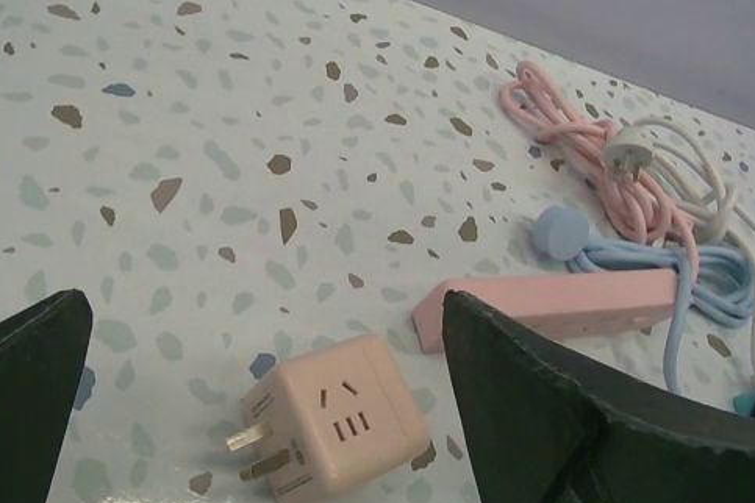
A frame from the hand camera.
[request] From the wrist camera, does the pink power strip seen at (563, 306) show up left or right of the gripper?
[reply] right
